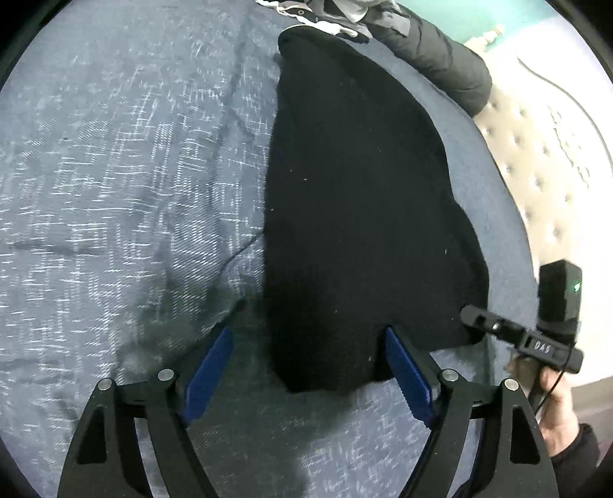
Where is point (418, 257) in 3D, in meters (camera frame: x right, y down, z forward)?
(0.090, -0.006, 0.178)

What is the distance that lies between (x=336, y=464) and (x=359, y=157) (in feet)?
0.76

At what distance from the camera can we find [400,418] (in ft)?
0.51

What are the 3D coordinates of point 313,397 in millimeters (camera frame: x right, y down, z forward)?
(4, 80, 128)

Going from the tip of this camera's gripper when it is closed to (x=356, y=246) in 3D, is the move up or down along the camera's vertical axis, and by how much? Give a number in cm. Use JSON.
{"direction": "up", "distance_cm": 4.7}

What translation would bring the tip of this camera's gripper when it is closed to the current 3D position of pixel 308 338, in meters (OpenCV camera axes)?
(0.002, 0.008, 0.004)

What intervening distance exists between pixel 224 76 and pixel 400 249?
21.8 cm

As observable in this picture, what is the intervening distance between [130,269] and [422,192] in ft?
0.77

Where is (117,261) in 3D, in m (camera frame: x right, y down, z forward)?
(-0.099, -0.002, 0.097)

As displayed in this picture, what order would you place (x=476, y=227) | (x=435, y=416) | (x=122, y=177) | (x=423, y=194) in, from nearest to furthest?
(x=435, y=416) → (x=122, y=177) → (x=423, y=194) → (x=476, y=227)

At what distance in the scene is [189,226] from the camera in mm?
122

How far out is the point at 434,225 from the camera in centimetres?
19.5

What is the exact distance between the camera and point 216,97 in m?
0.15

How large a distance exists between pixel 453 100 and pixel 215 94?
0.98m

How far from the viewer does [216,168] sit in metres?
0.14

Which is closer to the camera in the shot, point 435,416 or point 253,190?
point 435,416

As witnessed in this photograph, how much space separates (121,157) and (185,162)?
0.05 metres

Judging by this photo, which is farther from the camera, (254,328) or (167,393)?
(254,328)

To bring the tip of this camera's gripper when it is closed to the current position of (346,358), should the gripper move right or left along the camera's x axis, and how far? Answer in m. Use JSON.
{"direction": "right", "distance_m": 0.024}

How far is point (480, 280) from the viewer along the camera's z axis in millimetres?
211

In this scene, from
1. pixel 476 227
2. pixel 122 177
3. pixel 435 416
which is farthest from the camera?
pixel 476 227

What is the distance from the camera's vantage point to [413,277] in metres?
0.17

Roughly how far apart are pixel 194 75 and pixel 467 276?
12.74 inches

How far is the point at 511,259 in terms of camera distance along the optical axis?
1.354 feet

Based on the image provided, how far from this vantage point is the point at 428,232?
7.47 inches

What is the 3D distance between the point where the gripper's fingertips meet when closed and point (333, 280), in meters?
0.03
